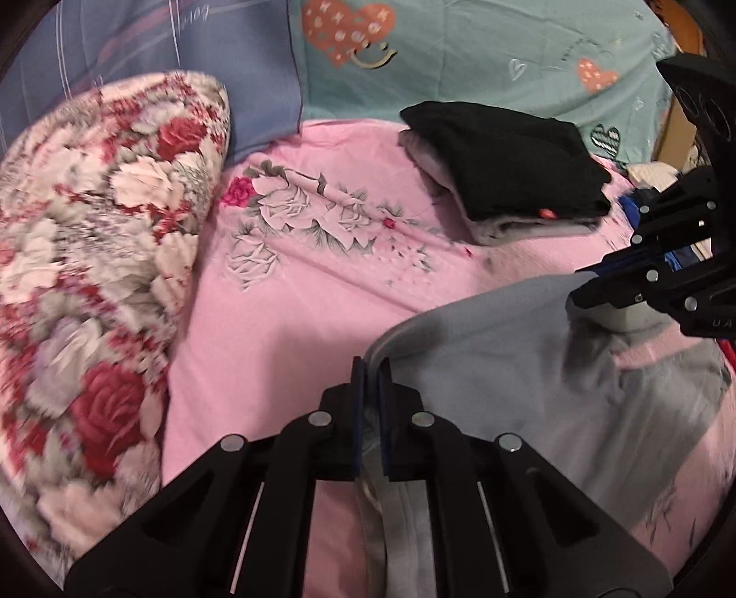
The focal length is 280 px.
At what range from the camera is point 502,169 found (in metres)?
0.240

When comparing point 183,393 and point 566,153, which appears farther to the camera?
point 566,153

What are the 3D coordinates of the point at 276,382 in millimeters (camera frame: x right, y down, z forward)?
(-69, 68, 198)

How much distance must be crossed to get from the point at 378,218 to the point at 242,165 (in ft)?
0.767

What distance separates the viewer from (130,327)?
14.2 centimetres

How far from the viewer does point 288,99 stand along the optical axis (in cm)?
34.0

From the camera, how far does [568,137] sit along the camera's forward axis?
0.938 feet

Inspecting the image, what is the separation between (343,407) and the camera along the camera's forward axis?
0.088 metres

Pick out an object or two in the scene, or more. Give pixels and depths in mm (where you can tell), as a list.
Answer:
- black folded garment (501,161): 244 mm
- blue-grey fabric (137,41)
- teal bedcover (483,60)
- orange heart (347,29)

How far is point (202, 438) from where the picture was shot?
15.8 cm

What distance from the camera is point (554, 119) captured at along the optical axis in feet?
0.992

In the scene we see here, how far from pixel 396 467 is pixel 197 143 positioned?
0.338 m

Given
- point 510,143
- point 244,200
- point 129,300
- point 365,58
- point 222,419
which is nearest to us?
point 129,300

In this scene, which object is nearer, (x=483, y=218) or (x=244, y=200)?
(x=483, y=218)

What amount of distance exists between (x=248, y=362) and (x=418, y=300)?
0.155 m

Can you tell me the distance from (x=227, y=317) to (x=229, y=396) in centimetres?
7.3

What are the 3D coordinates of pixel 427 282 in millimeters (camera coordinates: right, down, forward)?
(56, -10, 263)

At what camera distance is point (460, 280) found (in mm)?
265
